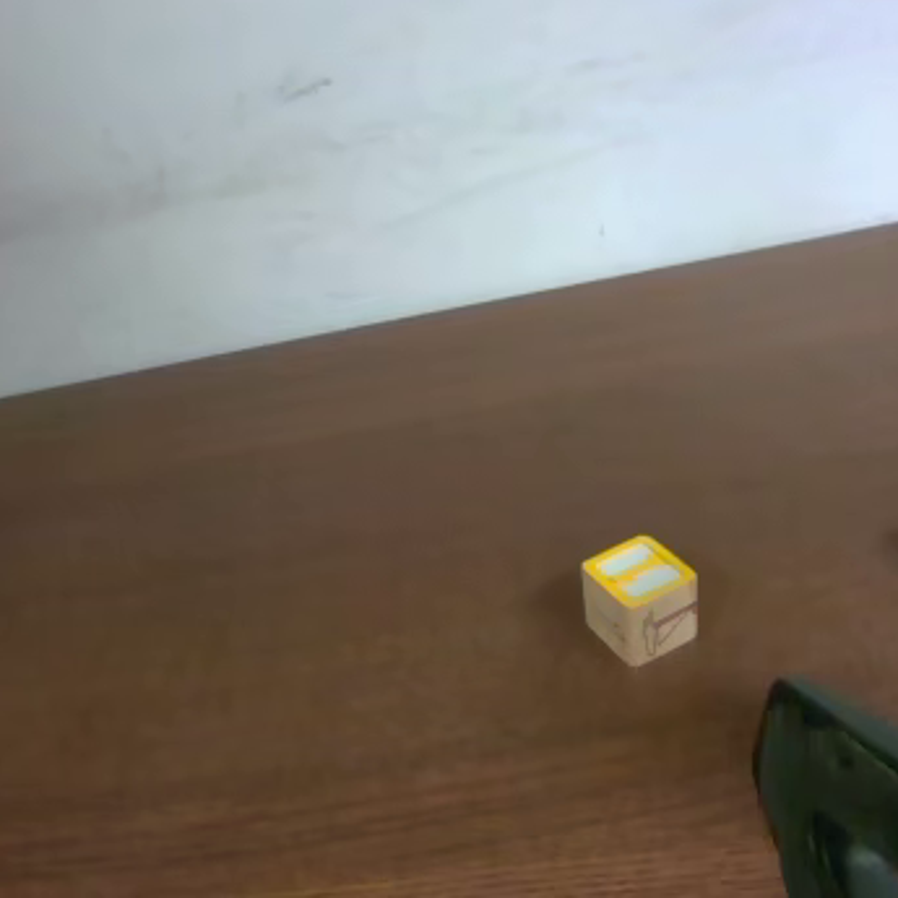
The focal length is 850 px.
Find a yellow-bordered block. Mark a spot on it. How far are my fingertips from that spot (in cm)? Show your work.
Where the fingertips would meet: pixel (341, 731), depth ~ 9.5 cm
Yellow-bordered block: pixel (639, 576), depth ~ 30.2 cm
Forward = object depth - fingertip depth = 30.2 - 9.5 = 20.7 cm
Right of the fingertips ~ 10.5 cm
Down from the fingertips ~ 1.8 cm
Distance = sqrt(forward**2 + right**2 + down**2) = sqrt(20.7**2 + 10.5**2 + 1.8**2) = 23.3 cm
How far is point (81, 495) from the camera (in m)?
0.501
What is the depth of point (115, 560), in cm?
43.7
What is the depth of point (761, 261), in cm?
57.4
